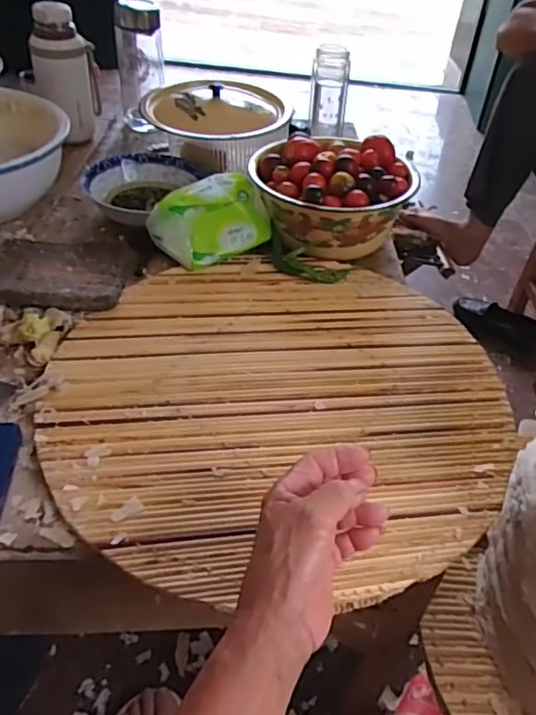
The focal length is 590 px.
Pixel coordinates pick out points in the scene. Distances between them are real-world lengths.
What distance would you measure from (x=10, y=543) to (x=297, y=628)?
25.9 centimetres

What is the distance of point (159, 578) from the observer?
45.3 centimetres

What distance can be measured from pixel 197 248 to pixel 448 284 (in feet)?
3.631

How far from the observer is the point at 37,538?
0.489m

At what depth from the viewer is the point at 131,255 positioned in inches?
31.53

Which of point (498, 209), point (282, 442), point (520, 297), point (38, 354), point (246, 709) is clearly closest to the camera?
point (246, 709)

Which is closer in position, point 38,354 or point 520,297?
point 38,354

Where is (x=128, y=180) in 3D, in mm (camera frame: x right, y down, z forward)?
(-219, -279, 923)

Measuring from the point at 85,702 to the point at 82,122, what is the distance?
3.034ft

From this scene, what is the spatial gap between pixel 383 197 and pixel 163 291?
309mm

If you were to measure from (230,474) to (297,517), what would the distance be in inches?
6.45

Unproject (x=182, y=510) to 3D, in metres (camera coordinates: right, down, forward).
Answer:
(-0.068, 0.124, 0.497)

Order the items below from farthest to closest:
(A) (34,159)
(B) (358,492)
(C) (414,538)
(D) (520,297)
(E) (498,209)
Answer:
(D) (520,297), (E) (498,209), (A) (34,159), (C) (414,538), (B) (358,492)

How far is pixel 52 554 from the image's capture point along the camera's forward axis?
0.486m

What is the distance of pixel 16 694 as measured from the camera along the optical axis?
865mm

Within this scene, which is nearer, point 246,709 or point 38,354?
point 246,709

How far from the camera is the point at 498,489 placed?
1.697 ft

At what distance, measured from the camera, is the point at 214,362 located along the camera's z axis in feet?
2.074

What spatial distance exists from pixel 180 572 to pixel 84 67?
917 millimetres

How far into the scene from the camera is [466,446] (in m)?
0.554

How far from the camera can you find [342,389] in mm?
601

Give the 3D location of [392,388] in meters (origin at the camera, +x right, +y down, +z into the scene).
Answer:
(0.131, 0.032, 0.605)

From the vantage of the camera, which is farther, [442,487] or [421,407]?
[421,407]
